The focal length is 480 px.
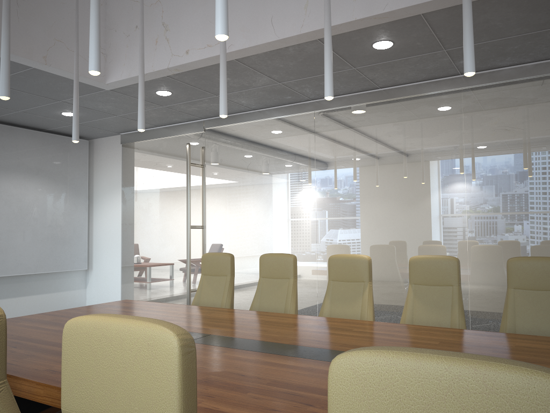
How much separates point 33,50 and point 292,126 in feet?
11.3

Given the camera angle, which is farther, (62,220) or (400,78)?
(62,220)

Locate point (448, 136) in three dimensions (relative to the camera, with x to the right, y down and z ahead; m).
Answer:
(2.13, -0.86, 5.86)

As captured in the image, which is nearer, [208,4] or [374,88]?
[208,4]

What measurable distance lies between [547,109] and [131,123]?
6.15 metres

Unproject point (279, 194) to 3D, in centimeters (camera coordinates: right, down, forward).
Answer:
(7, -18, 707)

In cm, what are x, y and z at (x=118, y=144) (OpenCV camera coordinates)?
(-293, -117, 896)

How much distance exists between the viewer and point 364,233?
6.36m

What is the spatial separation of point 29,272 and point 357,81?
20.4 ft

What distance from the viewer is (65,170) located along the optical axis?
8.74 meters

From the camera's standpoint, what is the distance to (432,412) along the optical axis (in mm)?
797

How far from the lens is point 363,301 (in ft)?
14.5

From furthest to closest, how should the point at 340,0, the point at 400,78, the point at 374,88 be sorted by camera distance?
the point at 374,88 > the point at 400,78 > the point at 340,0

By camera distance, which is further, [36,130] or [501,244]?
[36,130]

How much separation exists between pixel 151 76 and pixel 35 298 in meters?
4.97

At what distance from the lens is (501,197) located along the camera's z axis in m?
5.52

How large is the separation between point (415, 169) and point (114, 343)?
538 centimetres

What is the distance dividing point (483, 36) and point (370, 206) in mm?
2480

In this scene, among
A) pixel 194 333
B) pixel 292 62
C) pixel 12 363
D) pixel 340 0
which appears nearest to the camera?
pixel 12 363

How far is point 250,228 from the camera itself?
7307mm

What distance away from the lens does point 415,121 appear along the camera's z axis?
6.07 meters

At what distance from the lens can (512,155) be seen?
548 centimetres

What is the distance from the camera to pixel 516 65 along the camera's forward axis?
544cm
